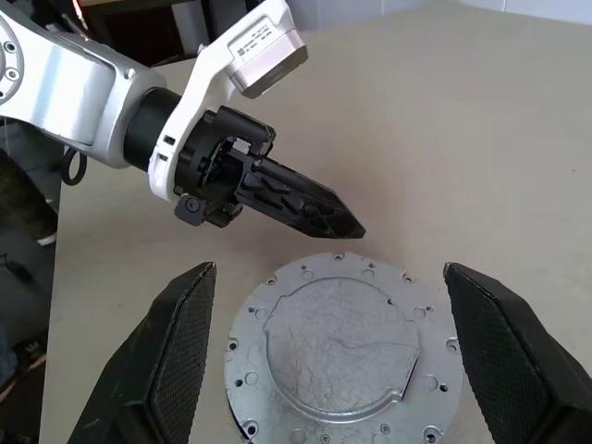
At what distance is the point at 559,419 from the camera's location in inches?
2.38

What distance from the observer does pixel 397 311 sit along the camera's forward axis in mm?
169

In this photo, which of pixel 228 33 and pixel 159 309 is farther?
pixel 228 33

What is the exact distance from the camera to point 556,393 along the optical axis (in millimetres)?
61

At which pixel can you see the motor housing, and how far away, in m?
(345, 350), 0.158 m

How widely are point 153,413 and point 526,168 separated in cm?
32.7

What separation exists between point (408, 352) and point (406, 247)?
0.323ft

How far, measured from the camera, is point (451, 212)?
264mm

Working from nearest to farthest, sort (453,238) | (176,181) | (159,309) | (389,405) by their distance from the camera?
(159,309) < (389,405) < (176,181) < (453,238)

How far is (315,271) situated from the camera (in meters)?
0.182

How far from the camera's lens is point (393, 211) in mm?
271

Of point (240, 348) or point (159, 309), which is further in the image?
point (240, 348)

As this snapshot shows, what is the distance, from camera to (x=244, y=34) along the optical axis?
6.36 inches

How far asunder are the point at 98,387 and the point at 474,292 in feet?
0.270

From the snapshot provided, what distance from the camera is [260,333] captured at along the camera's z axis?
6.77 inches

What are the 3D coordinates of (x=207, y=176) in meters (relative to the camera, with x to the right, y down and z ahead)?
(-0.042, -0.022, 0.184)

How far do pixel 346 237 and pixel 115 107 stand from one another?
0.435 ft

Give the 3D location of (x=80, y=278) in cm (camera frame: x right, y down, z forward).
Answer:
(-15.2, 4.2, 26.0)
